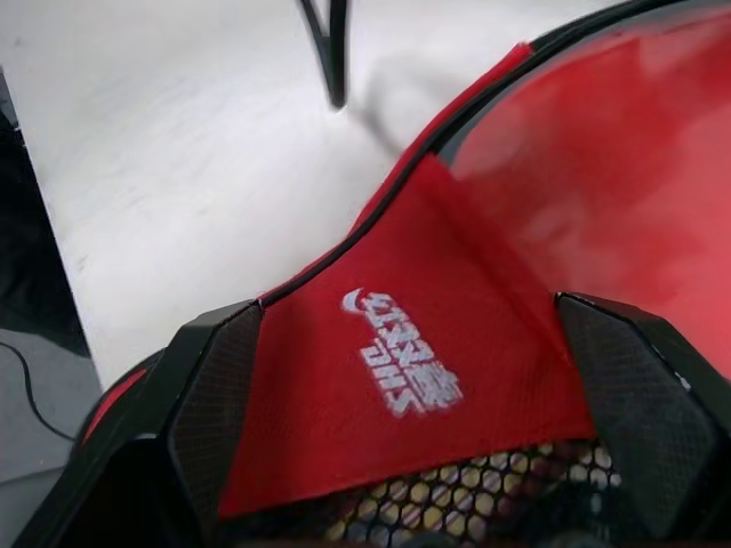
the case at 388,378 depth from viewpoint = 9.6 cm.
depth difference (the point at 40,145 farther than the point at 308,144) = 2.8 cm.
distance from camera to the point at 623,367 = 7.7 cm.
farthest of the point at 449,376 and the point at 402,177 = The point at 402,177.
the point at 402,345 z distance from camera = 9.9 cm.
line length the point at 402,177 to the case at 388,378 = 6.5 cm.
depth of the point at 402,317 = 10.3 cm.
